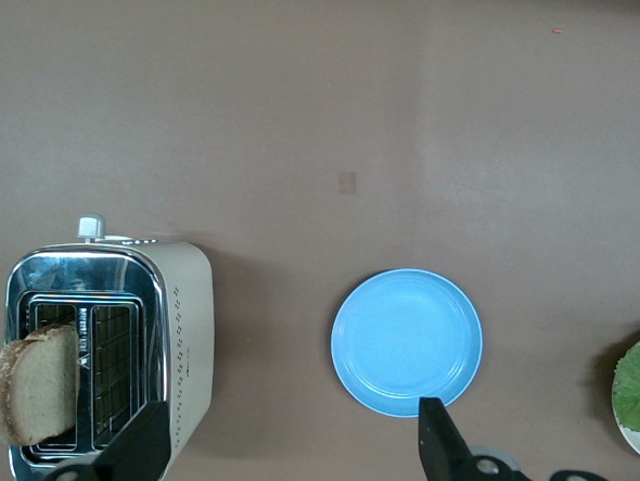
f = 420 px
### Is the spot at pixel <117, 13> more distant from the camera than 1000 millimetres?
no

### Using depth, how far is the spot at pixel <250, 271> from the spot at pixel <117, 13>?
384 millimetres

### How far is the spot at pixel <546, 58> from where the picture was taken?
555 millimetres

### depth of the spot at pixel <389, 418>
575 millimetres

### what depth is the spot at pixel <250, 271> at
571 millimetres

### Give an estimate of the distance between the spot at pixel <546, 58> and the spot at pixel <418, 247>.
302 millimetres

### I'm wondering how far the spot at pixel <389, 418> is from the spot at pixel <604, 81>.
538 millimetres

